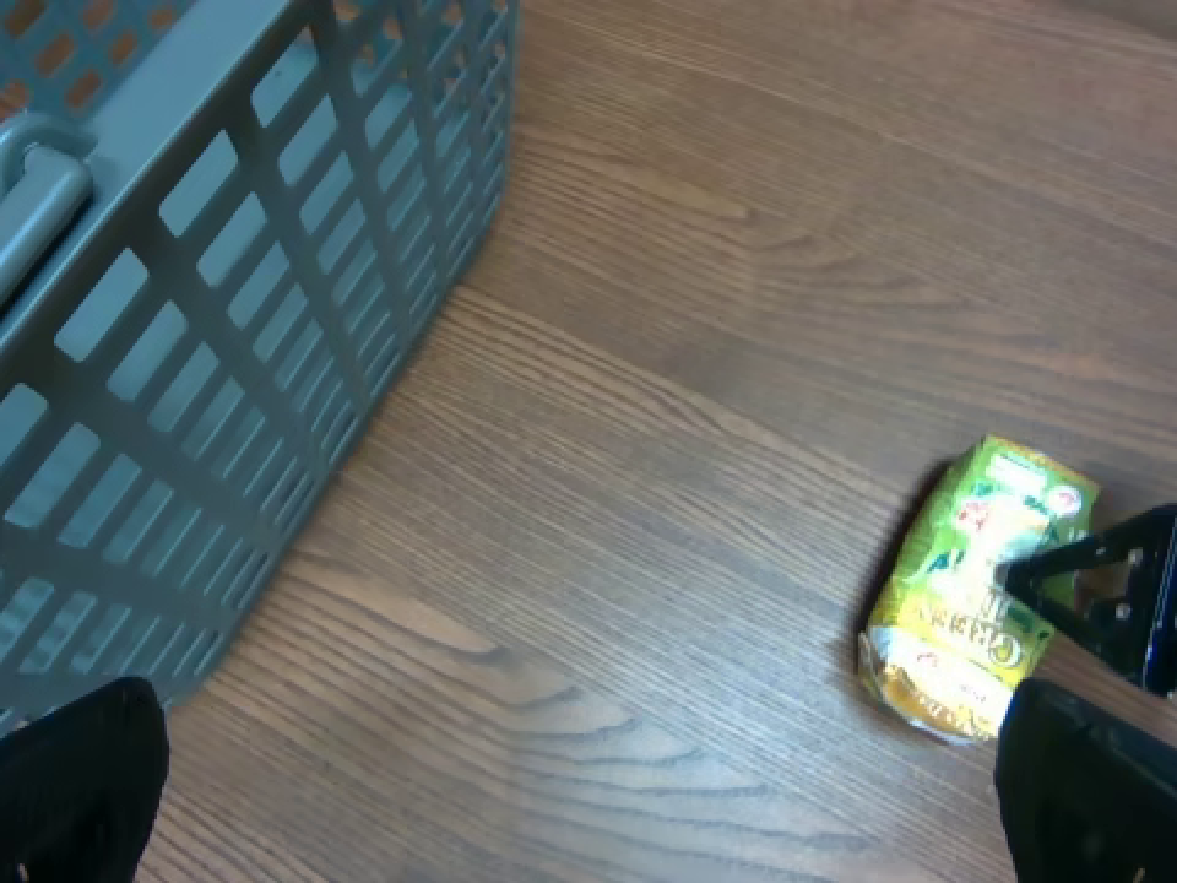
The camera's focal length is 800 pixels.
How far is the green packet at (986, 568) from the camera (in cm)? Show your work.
Actual size ≈ 13.8 cm
Opposite edges: (910, 722), (1043, 456)
Apparent size = √((1043 - 910)² + (722 - 456)²) = 297 px
Distance from the camera = focal length × actual size / apparent size = 800 × 13.8 / 297 = 37.2 cm
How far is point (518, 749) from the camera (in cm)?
35.9
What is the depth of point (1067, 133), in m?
0.48
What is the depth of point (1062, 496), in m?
0.36
